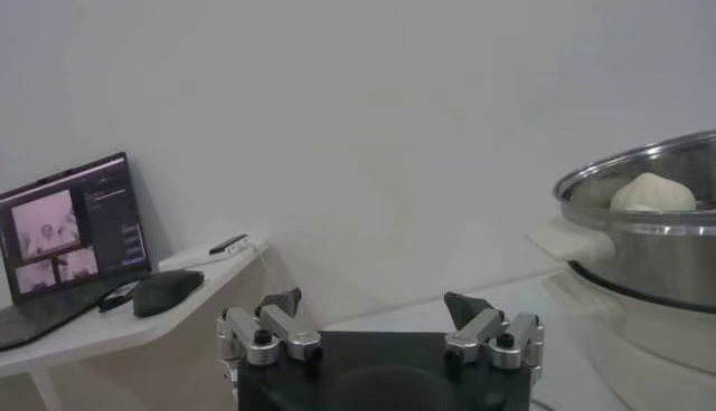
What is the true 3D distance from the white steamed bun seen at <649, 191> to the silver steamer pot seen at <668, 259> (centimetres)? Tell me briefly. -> Somewhere around 16.7 centimetres.
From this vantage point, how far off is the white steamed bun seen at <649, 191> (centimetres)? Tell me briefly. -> Around 39.6 centimetres.
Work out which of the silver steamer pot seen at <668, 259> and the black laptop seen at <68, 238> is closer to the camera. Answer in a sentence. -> The silver steamer pot sits closer.
